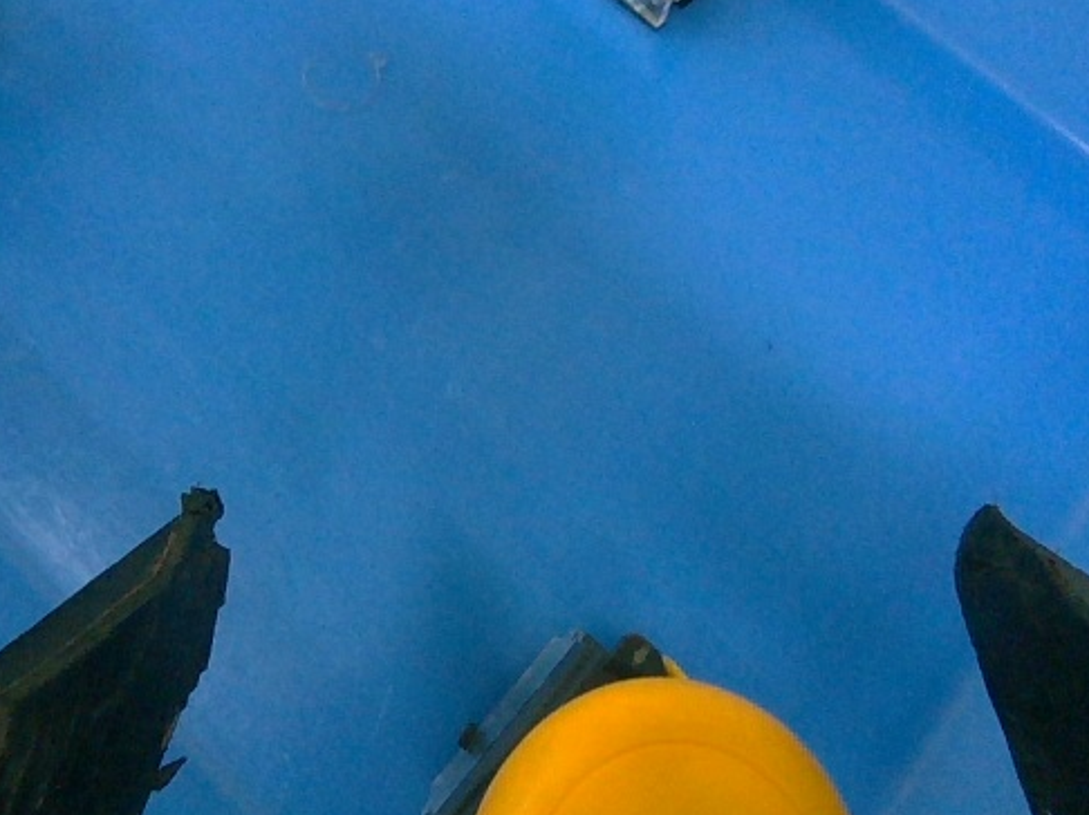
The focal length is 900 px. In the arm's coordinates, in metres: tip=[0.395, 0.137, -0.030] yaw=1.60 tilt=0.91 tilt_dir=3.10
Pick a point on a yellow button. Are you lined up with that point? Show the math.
Yellow button: pixel (641, 789)
Going straight down, the gripper lands at: (532, 604)
Offset right in the image ≈ 0.002 m
Offset up in the image ≈ -0.024 m
Image right, in the arm's axes = (cos(yaw), sin(yaw)) = (cos(1.60), sin(1.60)) = (-0.029, 1.000)
Image up, in the arm's axes = (-sin(yaw), cos(yaw)) = (-1.000, -0.029)
Move = offset right × image right + offset up × image up = 0.002 × (-0.029, 1.000) + (-0.024) × (-1.000, -0.029) = (0.024, 0.003) m
Goal = tip + move = (0.395, 0.137) + (0.024, 0.003) = (0.419, 0.140) m
Length of the move = √(0.024² + 0.003²) = 0.024 m
Lined up (within 0.02 m)? 0.024 ≥ 0.02, so no
